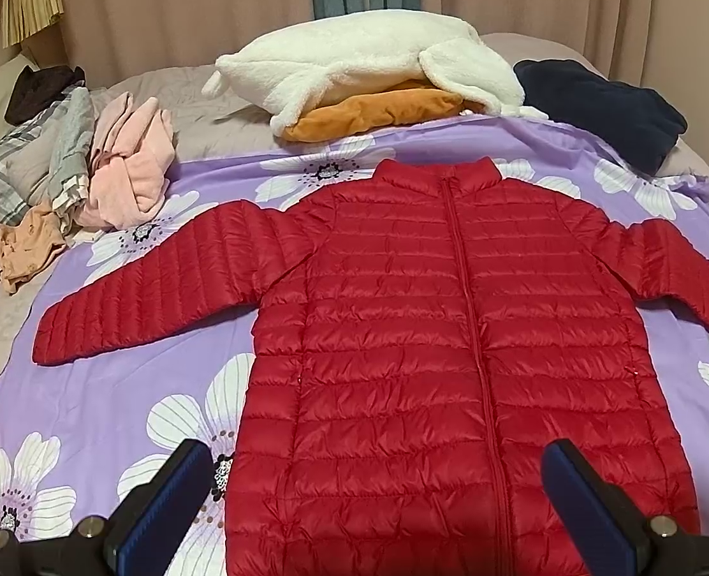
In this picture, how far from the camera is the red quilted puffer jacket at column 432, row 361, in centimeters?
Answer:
It's roughly 32.5 centimeters from the lens.
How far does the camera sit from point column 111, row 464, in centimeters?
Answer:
32.5 centimeters, roughly.
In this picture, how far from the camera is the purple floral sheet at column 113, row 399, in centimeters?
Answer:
Roughly 38.2 centimeters.
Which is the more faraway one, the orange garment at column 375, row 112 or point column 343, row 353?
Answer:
I think the orange garment at column 375, row 112.
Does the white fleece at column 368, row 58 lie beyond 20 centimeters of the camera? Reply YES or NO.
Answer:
YES
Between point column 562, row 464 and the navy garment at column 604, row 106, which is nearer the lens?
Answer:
Point column 562, row 464 is closer to the camera.
